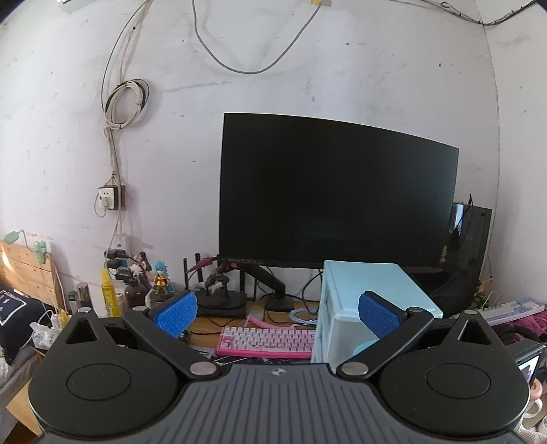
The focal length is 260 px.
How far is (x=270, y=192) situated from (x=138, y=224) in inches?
24.25

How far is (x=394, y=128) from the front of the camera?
807 mm

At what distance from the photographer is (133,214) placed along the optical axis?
86.3cm

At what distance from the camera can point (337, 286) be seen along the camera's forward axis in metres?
0.385

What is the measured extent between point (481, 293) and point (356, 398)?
3.649ft

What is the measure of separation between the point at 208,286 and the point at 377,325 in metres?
0.771

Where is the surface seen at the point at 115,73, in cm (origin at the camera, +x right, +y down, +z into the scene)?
(-67.8, -66.7, 72.9)

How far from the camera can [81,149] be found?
2.609 ft

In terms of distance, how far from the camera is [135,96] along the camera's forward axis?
29.42 inches

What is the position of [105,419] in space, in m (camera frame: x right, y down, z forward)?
(-0.037, 0.039, 0.034)

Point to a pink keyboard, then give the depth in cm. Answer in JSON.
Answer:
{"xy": [269, 341], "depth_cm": 62.6}

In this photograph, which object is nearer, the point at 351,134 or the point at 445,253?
the point at 351,134

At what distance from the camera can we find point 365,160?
1.729 feet

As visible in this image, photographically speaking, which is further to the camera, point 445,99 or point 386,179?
point 445,99

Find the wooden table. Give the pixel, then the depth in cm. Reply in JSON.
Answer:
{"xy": [204, 323], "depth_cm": 72.6}

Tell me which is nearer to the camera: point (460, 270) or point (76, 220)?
point (460, 270)

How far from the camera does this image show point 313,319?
0.769 metres

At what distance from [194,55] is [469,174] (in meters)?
1.198

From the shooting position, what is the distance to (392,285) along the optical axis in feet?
1.285
